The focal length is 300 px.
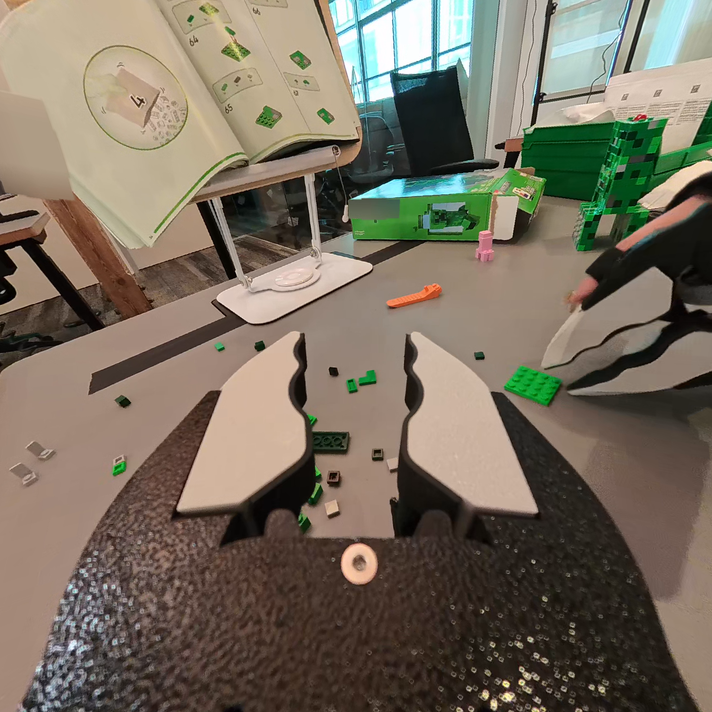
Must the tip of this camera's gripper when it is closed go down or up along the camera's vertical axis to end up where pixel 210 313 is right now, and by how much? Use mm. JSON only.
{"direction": "up", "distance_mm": 54}

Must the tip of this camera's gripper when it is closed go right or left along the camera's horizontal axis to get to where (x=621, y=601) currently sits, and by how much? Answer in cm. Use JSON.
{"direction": "right", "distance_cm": 4.3}

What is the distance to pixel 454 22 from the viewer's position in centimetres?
358.6

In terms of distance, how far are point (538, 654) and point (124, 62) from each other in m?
0.449

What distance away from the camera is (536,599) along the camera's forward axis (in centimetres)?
4.6

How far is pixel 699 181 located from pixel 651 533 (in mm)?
202

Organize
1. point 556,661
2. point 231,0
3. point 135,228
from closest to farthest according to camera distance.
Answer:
point 556,661
point 135,228
point 231,0

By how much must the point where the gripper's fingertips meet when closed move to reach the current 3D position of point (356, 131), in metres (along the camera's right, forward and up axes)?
(0.001, 0.289, 0.316)

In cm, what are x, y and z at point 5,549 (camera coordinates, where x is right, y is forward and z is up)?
(-23.4, 19.9, -12.9)

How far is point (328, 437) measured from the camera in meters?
0.227

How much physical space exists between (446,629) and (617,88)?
39.00 inches

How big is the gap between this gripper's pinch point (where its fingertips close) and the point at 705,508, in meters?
0.208

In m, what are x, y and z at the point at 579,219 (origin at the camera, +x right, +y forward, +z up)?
(0.323, 0.431, 0.197)

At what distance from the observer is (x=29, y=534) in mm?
205

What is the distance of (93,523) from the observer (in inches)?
8.07

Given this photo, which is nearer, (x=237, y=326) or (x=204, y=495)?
(x=204, y=495)

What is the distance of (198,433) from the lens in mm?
77

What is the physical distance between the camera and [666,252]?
0.163 metres

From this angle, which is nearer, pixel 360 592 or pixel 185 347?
pixel 360 592

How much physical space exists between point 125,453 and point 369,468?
208 millimetres

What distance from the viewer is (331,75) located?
0.405 metres

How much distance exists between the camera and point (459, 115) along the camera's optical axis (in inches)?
53.39

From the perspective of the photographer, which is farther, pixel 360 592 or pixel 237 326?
pixel 237 326

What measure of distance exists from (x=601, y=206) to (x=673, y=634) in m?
0.464

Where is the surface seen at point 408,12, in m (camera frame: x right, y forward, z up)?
(0.680, 3.896, 4.486)

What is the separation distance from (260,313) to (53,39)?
0.968 ft

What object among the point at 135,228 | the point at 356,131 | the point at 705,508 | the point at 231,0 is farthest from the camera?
the point at 356,131
